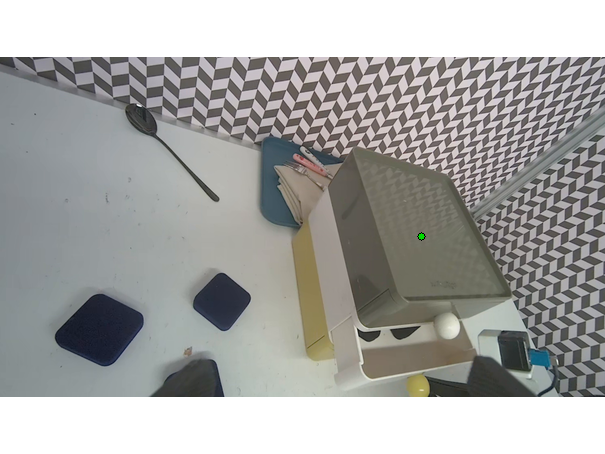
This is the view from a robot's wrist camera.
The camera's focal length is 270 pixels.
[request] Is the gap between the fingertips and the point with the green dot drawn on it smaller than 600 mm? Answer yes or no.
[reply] Yes.
